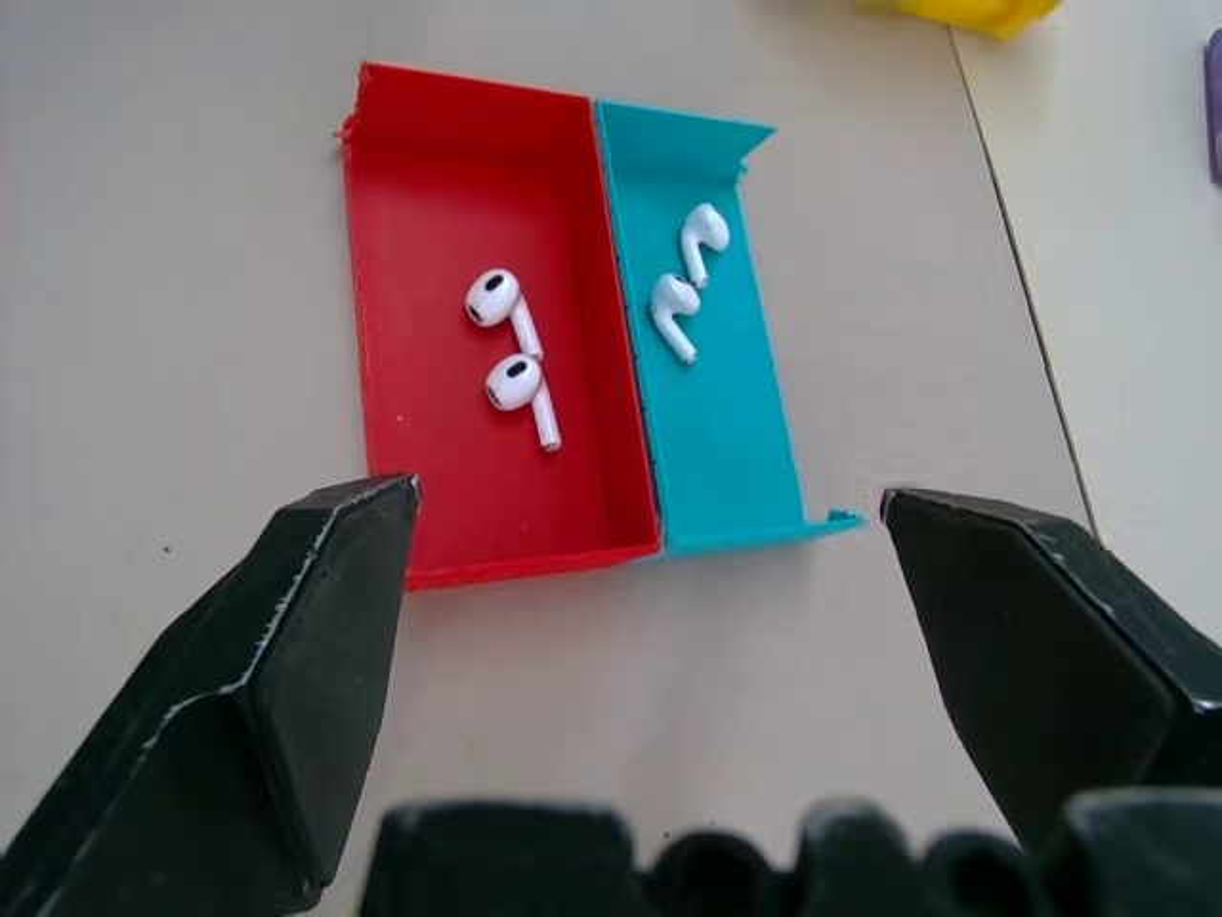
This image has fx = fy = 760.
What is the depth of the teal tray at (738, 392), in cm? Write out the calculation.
True span ≈ 15.1 cm
Opposite edges: (698, 116), (761, 544)
Span in pixels = √((761 - 698)² + (544 - 116)²) = 433 px
Depth = focal length · true span / span in pixels = 760 · 15.1 / 433 = 26.5 cm
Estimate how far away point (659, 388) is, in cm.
26.0
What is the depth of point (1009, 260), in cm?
35.9
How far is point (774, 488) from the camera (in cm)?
26.7
